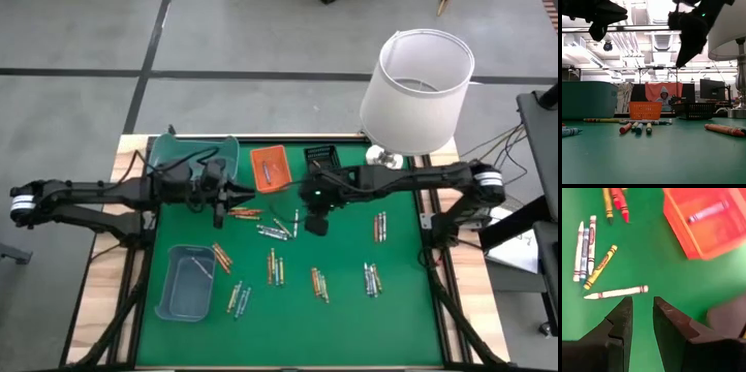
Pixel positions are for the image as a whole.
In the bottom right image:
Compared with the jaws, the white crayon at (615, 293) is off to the left.
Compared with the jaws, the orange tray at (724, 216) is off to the right.
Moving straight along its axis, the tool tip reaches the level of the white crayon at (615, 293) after 0.131m.
